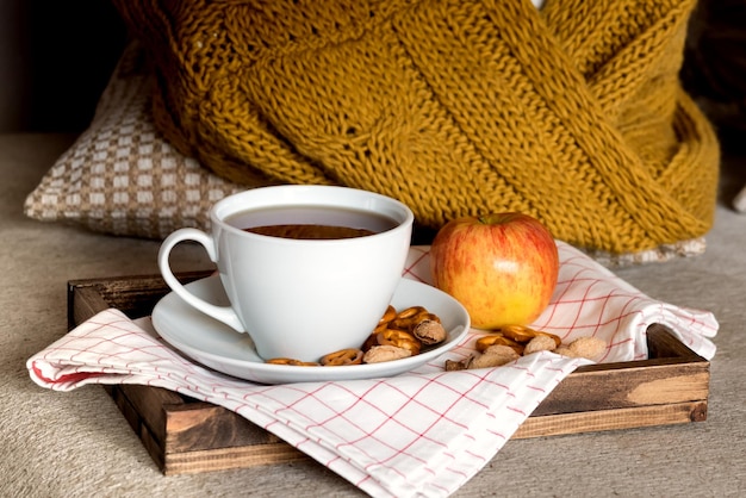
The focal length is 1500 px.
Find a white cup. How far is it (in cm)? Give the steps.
Pixel: (299, 271)
Endpoints: (161, 271), (404, 263)
Apparent size = sqrt((404 - 161)**2 + (271 - 263)**2) = 243 px
True size ~ 11.6 cm
Depth = focal length * true size / apparent size = 1500 * 11.6 / 243 = 71.6 cm
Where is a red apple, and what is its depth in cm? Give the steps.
Pixel: (496, 267)
Endpoints: (431, 244), (553, 287)
Apparent size = sqrt((553 - 431)**2 + (287 - 244)**2) = 129 px
True size ~ 7.0 cm
Depth = focal length * true size / apparent size = 1500 * 7.0 / 129 = 81.4 cm
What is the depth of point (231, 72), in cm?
88.8
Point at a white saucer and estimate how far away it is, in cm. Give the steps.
Pixel: (253, 368)
Endpoints: (165, 337), (467, 330)
Apparent size = sqrt((467 - 165)**2 + (337 - 330)**2) = 302 px
True size ~ 14.9 cm
Depth = focal length * true size / apparent size = 1500 * 14.9 / 302 = 74.0 cm
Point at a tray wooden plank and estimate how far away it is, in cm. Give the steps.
Pixel: (249, 443)
Endpoints: (111, 391), (707, 400)
Apparent size = sqrt((707 - 111)**2 + (400 - 391)**2) = 596 px
True size ~ 27.7 cm
Depth = focal length * true size / apparent size = 1500 * 27.7 / 596 = 69.7 cm
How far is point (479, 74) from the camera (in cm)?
90.6
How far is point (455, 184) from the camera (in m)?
0.911
